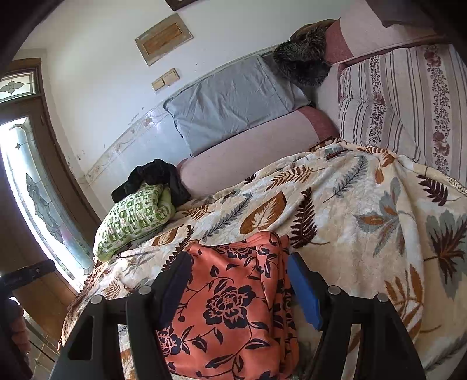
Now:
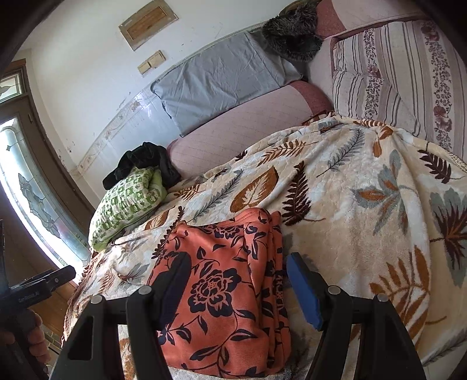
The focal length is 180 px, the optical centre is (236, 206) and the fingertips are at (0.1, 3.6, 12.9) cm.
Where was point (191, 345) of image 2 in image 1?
[206, 354]
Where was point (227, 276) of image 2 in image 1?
[242, 292]
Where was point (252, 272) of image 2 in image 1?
[266, 289]
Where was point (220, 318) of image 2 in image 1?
[235, 330]
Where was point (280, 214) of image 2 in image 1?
[288, 237]
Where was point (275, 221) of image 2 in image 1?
[284, 244]
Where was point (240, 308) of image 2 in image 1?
[255, 321]
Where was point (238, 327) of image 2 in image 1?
[252, 337]
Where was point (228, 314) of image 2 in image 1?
[243, 326]
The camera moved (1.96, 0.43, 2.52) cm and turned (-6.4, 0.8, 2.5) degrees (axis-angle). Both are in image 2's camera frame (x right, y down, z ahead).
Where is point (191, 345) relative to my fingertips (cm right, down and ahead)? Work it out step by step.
In image 1: (206, 354)
Lens distortion: too large to triangulate
Estimated depth: about 14.8 cm
Right of the camera: about -5.0 cm
Down from the camera: about 15.1 cm
From the fingertips = (right, down, depth) - fingertips = (-5.0, 15.1, 14.8) - (0.1, 3.6, 12.9) = (-5.1, 11.5, 1.9) cm
Between the fingers? no
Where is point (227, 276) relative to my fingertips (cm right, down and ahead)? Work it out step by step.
In image 1: (242, 292)
Lens distortion: too large to triangulate
Estimated depth: about 20.3 cm
Right of the camera: about -1.2 cm
Down from the camera: about 8.3 cm
From the fingertips = (right, down, depth) - fingertips = (-1.2, 8.3, 20.3) - (0.1, 3.6, 12.9) = (-1.3, 4.7, 7.4) cm
Between the fingers? no
